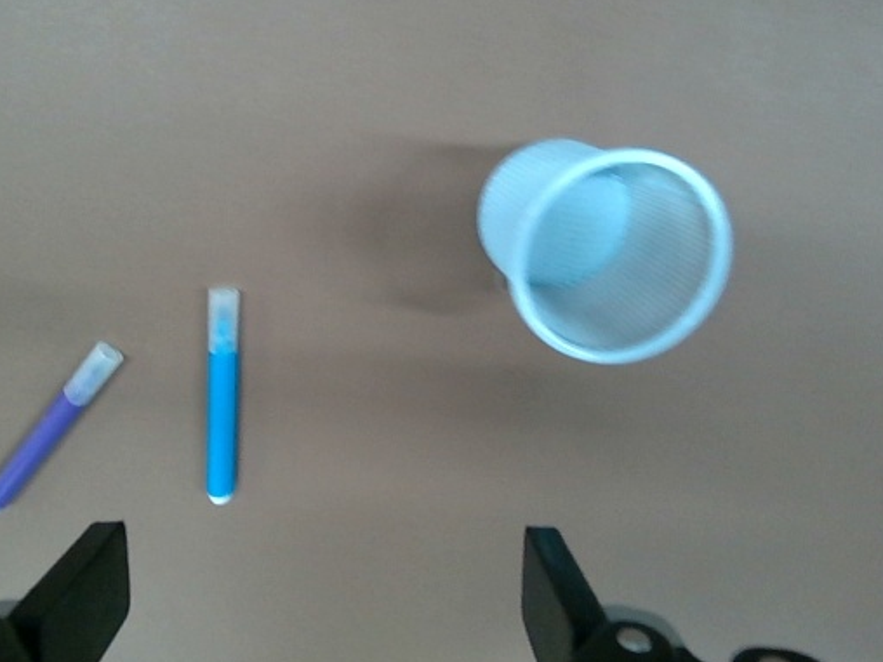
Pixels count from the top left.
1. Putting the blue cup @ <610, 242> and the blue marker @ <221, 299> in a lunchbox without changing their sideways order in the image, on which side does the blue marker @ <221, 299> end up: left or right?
Left.
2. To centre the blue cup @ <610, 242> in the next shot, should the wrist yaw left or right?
Right.
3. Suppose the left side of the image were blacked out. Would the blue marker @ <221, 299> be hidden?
Yes.
